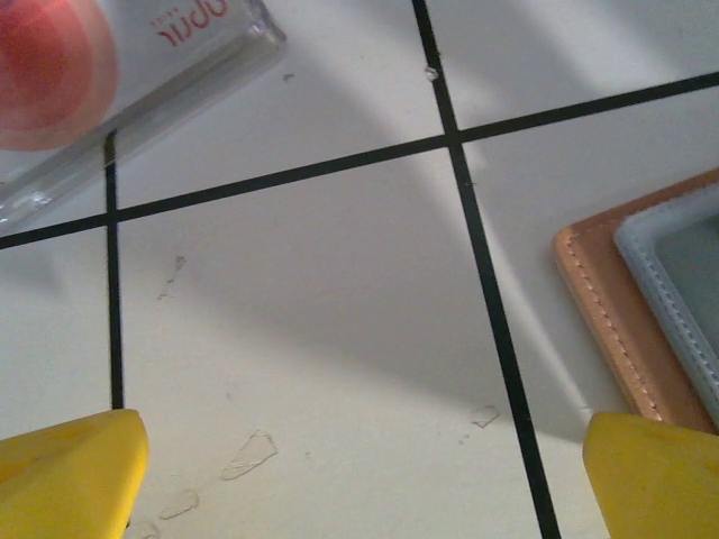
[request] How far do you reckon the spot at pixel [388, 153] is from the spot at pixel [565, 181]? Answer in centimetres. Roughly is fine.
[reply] 5 centimetres
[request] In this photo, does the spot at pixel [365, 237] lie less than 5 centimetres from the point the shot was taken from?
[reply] nope
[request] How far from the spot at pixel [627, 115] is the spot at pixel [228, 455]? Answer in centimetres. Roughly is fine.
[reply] 13 centimetres
